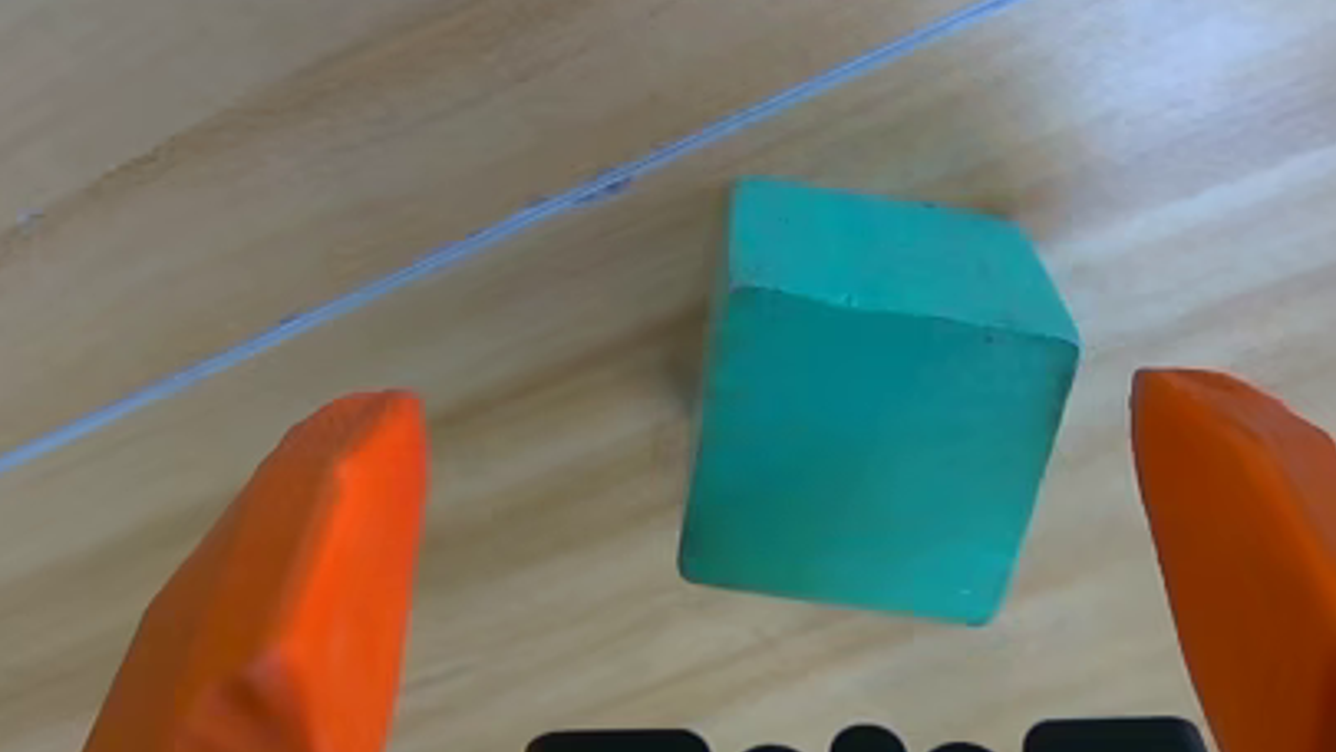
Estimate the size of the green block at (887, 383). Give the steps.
Actual size ≈ 5.3 cm
Edges: (853, 604), (916, 206)
Size in pixels = √((916 - 853)² + (604 - 206)²) = 403 px
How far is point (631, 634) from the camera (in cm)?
21.3
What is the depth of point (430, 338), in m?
0.19
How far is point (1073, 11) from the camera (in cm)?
16.7
